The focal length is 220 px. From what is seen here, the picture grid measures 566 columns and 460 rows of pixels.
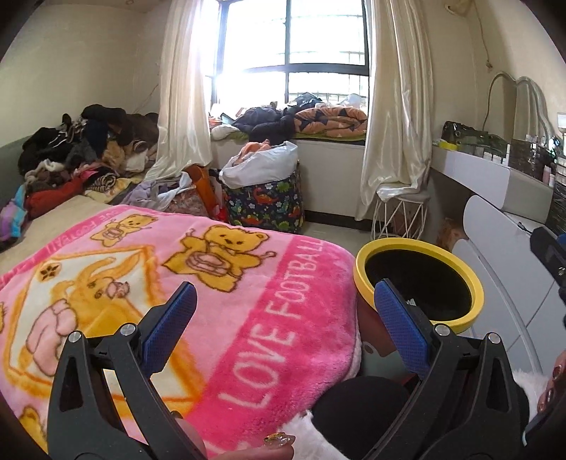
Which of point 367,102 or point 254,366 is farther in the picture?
point 367,102

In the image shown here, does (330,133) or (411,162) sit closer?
(411,162)

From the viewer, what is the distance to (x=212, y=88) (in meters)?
2.20

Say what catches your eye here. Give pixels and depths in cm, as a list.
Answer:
- pink blanket (170, 283): 33.3 cm

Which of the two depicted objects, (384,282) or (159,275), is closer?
(384,282)

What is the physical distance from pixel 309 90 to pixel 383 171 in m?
1.33

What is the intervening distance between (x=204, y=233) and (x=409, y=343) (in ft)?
1.58

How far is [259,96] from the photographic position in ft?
7.11

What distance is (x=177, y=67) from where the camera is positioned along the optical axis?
51.73 inches

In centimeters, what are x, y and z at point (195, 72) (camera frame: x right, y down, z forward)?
(-74.9, -130.3, 142.2)

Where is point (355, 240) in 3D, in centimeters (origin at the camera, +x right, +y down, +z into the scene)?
(52.0, 11.5, 151.1)

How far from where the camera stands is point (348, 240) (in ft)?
4.96

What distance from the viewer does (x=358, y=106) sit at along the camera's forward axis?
1440mm

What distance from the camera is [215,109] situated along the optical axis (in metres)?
2.02

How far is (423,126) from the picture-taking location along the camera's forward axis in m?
1.05

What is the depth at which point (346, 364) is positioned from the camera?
24.0 cm

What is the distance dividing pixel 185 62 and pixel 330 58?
1449 millimetres

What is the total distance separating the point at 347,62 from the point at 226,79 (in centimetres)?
143.5
